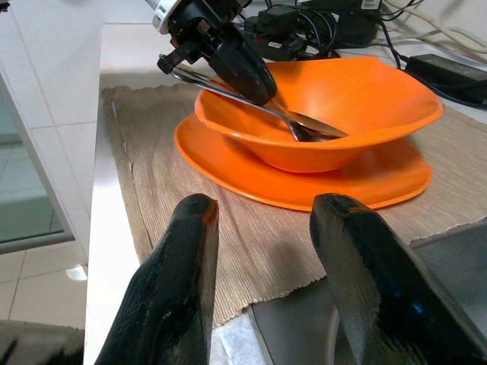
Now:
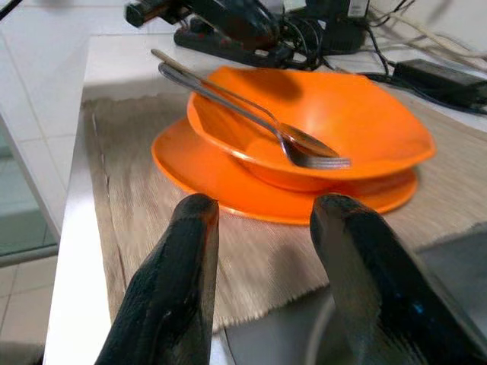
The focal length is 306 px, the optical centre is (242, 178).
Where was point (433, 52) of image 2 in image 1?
[446, 47]
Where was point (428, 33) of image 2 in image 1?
[441, 28]
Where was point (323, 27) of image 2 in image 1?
[337, 20]
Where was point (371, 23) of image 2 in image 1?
[384, 17]
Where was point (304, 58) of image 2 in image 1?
[317, 51]
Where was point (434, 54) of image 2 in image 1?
[447, 49]
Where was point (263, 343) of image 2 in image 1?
[288, 321]
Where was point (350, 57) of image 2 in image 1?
[362, 51]
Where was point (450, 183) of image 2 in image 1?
[462, 177]
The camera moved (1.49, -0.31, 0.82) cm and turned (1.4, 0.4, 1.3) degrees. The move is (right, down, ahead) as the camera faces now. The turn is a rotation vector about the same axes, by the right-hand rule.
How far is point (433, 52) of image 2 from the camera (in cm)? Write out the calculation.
Match in image 1: (446, 47)
Lens distortion: small
With the camera's turn undone = (446, 47) rotated by (-1.4, -0.4, -1.3) degrees = (438, 52)
Disparity in x = 438 − 433 = 5 px, too small to triangulate
Depth ≈ 54.1 cm
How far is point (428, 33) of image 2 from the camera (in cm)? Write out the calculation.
Match in image 1: (441, 28)
Lens distortion: small
With the camera's turn undone = (441, 28) rotated by (-1.4, -0.4, -1.3) degrees = (432, 33)
Disparity in x = 432 − 428 = 4 px, too small to triangulate
Depth ≈ 53.3 cm
